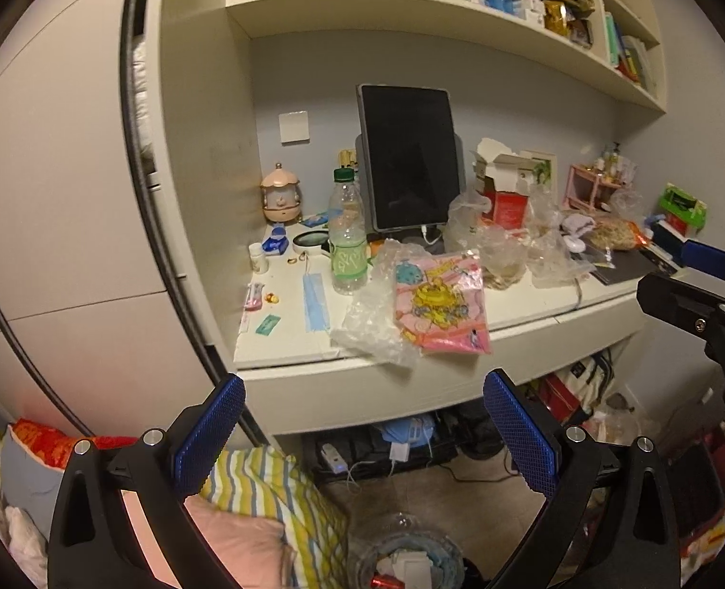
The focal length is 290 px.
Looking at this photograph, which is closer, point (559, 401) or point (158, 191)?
point (158, 191)

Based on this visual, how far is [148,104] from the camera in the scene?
0.642 ft

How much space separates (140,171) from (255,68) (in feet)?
1.93

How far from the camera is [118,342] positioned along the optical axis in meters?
0.40

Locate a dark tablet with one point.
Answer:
[410, 158]

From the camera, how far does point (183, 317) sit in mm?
411

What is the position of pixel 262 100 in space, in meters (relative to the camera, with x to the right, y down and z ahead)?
(-0.291, -0.559, 0.675)

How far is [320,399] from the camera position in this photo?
45.1 cm

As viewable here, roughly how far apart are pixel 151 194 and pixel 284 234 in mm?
427

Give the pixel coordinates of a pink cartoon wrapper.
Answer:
(441, 301)

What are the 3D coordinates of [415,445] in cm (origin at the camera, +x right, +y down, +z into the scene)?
(17.2, 49.2, 85.3)

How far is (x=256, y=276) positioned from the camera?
0.60 meters

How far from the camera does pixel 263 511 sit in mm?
471

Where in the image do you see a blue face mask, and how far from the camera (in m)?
(315, 301), 0.518 m

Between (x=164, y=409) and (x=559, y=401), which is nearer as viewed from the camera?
(x=164, y=409)

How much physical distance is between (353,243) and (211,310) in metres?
0.25

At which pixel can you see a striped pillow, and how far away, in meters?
[275,496], 0.500 meters

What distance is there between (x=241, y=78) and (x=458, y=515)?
1.46 metres

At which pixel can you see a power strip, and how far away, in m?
(337, 459), 0.833 m

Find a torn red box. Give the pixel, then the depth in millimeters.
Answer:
[501, 197], 659 millimeters

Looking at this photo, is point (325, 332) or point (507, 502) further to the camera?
point (507, 502)

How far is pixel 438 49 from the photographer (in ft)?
2.14

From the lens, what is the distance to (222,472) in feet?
1.80
